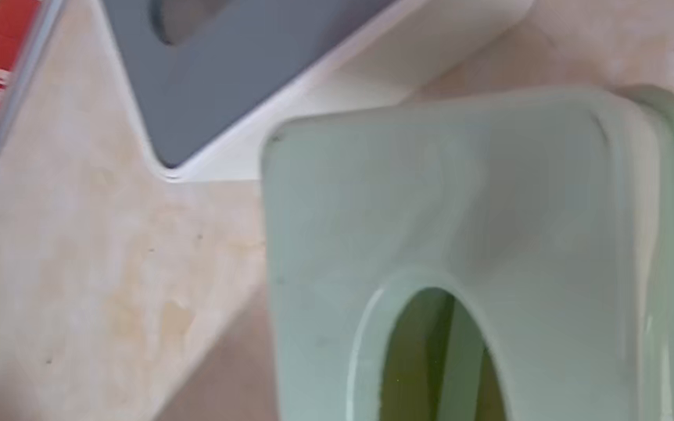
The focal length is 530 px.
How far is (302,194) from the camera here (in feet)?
0.536

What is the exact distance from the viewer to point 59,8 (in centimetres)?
43.4

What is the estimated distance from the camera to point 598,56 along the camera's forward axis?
19.2 cm

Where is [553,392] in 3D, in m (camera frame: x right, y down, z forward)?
(0.052, 0.042, 0.118)

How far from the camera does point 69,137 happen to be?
1.404 feet

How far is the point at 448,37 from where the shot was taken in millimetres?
205

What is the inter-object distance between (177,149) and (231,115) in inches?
1.40

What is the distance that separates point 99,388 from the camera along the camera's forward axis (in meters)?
0.425

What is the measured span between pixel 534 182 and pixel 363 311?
6.0 cm

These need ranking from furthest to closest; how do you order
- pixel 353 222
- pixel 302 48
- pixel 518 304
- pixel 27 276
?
pixel 27 276
pixel 302 48
pixel 353 222
pixel 518 304

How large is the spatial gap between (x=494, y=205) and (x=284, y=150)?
0.069 metres

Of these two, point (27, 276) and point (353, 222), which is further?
point (27, 276)

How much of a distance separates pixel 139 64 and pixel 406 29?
13.5 cm

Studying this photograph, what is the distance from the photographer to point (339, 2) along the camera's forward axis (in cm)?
19.9

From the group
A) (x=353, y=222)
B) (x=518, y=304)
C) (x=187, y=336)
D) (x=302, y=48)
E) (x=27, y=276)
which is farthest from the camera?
(x=27, y=276)

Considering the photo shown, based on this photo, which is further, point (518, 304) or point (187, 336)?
point (187, 336)

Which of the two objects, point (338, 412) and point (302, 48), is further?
point (302, 48)

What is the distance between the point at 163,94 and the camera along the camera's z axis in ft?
0.863

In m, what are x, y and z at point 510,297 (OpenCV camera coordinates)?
(0.043, 0.020, 0.125)

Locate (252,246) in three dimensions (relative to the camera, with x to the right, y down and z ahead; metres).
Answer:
(-0.042, 0.019, 0.323)

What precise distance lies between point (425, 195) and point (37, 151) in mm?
389

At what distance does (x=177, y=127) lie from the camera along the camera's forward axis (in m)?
0.259

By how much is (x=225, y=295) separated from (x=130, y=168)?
10.7 centimetres
